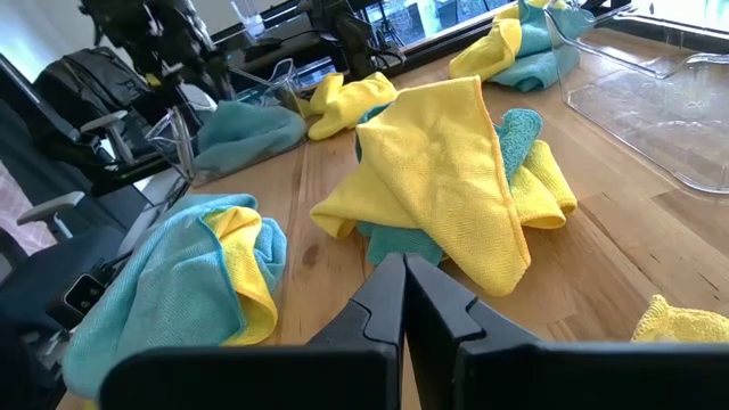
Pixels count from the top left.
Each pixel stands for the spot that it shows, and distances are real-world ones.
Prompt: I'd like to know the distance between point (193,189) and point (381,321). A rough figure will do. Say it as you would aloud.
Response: six hundred fifty millimetres

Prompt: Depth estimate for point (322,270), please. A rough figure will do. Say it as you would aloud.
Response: three hundred fifty-two millimetres

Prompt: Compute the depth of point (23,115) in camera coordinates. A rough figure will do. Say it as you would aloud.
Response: seven hundred twenty millimetres

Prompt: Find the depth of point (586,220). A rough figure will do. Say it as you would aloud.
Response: two hundred eighty-eight millimetres

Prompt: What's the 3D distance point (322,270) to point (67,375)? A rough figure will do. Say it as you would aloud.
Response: two hundred ten millimetres

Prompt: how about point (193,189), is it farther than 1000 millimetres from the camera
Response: no

